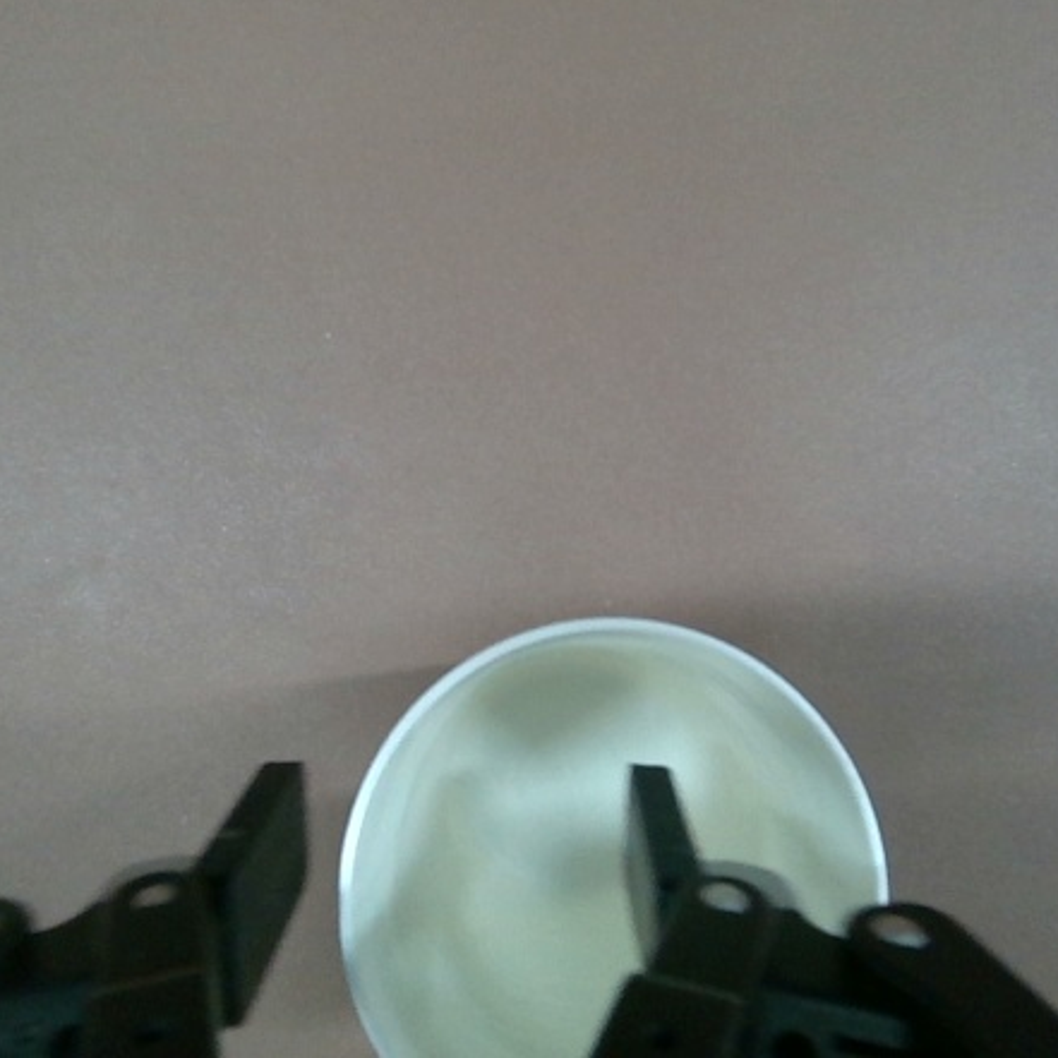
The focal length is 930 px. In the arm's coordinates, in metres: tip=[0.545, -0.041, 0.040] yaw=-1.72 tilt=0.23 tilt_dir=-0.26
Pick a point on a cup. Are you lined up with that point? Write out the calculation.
Cup: at (490, 939)
Spot straight below the gripper: (467, 815)
Error right in the picture ≈ 0.005 m
Error up in the picture ≈ -0.025 m
Picture right, in the arm's axes = (cos(yaw), sin(yaw)) = (cos(-1.72), sin(-1.72)) = (-0.149, -0.989)
Picture up, in the arm's axes = (-sin(yaw), cos(yaw)) = (0.989, -0.149)
Move = error right × picture right + error up × picture up = 0.005 × (-0.149, -0.989) + (-0.025) × (0.989, -0.149) = (-0.025, -0.001) m
Goal = tip + move = (0.545, -0.041) + (-0.025, -0.001) = (0.520, -0.042) m
Distance to move = √((-0.025)² + (-0.001)²) = 0.025 m
Lined up (within 0.02 m)? 0.025 ≥ 0.02, so no
